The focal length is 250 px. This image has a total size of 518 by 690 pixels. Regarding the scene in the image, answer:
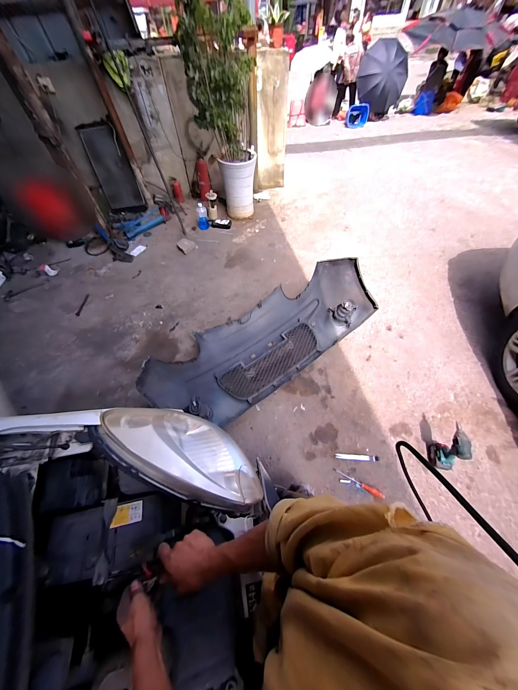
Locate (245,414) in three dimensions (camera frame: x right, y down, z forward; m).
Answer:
(-0.087, 0.448, 1.598)

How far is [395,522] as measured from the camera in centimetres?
22.6

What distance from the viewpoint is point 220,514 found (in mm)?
606

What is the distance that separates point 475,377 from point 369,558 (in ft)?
6.843

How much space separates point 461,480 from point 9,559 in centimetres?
182.0

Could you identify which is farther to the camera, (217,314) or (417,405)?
(217,314)

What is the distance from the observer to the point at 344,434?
1.530 m

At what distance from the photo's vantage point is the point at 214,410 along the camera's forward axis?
5.016 ft

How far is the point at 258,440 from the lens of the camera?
1.520m

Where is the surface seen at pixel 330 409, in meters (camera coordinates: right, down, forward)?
(0.475, 0.428, 1.630)

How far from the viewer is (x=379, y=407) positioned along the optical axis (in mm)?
1612

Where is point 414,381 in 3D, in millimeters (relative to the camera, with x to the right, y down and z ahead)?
(1095, 258, 1734)

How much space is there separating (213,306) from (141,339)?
2.232 ft

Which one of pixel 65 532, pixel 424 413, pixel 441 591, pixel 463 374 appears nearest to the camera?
pixel 441 591

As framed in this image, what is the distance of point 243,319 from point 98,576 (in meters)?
1.544

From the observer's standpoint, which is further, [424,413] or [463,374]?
[463,374]

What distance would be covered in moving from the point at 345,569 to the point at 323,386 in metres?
1.554

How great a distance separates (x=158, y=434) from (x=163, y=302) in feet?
6.344

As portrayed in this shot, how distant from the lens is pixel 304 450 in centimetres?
147.7

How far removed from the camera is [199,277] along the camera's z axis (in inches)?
99.01

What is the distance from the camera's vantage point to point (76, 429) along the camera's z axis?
24.34 inches

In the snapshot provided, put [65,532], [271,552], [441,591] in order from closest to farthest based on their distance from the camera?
[441,591], [271,552], [65,532]
